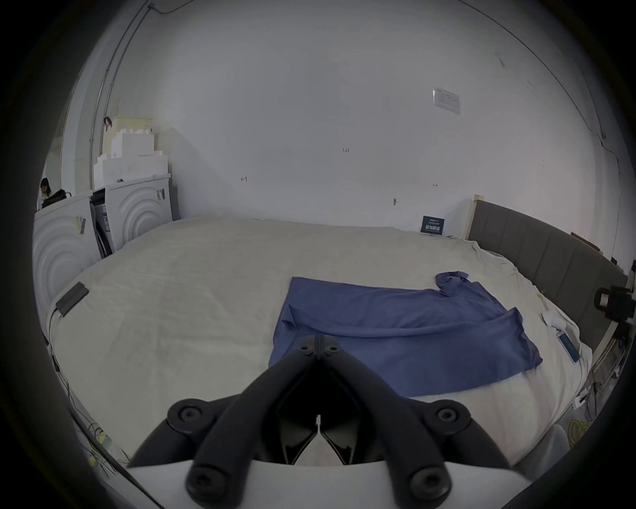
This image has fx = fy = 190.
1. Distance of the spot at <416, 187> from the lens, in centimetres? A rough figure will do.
Somewhere near 103 cm.
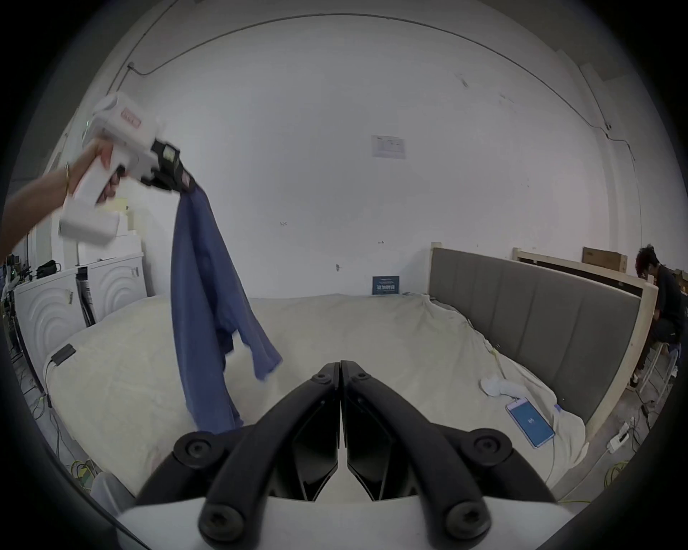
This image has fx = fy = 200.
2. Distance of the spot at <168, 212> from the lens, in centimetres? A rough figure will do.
Somewhere near 114 cm.
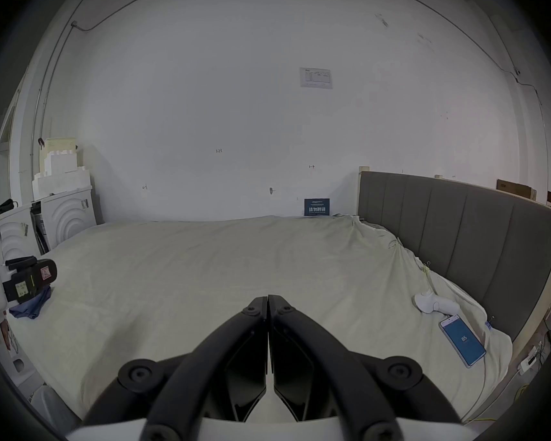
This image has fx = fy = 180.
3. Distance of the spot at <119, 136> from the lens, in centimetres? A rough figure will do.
Somewhere near 103 cm.
